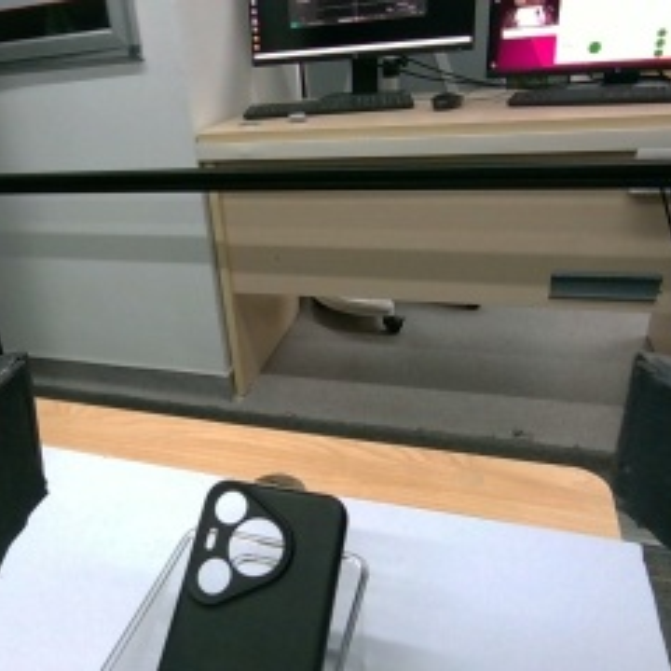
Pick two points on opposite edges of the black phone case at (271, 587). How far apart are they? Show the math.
Real size: about 7.6 cm
Edge pixels: (185, 572), (333, 598)
Size in the image = sqrt((333 - 185)^2 + (598 - 572)^2) = 150 px
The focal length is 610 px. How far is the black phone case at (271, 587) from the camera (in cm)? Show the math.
Distance from the camera = focal length * real size / size in the image = 610 * 7.6 / 150 = 30.9 cm
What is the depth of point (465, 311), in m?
2.170
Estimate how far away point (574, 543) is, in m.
0.388
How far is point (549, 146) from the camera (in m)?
1.194
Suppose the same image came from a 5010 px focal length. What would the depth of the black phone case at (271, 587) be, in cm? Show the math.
Distance from the camera = focal length * real size / size in the image = 5010 * 7.6 / 150 = 253.8 cm
